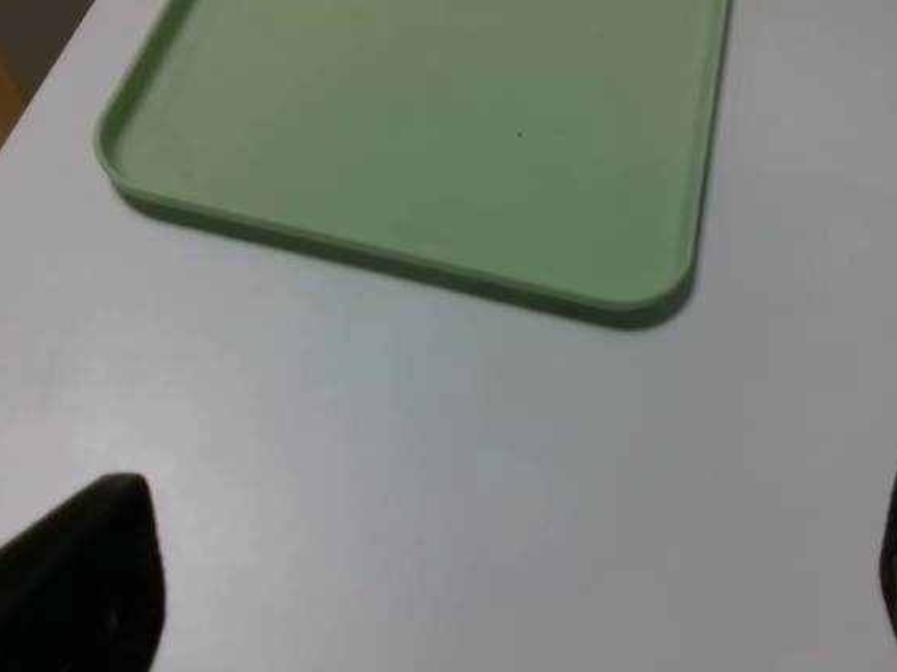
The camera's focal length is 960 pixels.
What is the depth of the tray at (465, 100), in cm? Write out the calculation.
Actual size ~ 26.6 cm
Edges: (145, 46), (710, 123)
Size in pixels = sqrt((710 - 145)**2 + (123 - 46)**2) = 570 px
Distance from the camera = focal length * actual size / size in pixels = 960 * 26.6 / 570 = 44.8 cm
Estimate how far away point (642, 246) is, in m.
0.419
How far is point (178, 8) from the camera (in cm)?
46.9
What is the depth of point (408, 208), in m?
0.420
